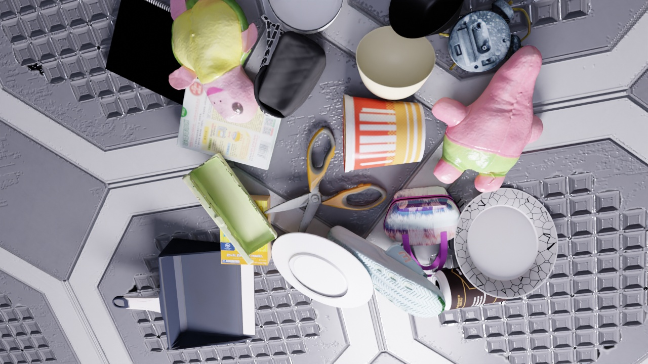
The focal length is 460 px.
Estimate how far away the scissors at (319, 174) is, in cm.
83.4
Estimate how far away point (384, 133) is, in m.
0.689
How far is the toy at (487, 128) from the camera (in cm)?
72.0
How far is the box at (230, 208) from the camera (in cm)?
81.6
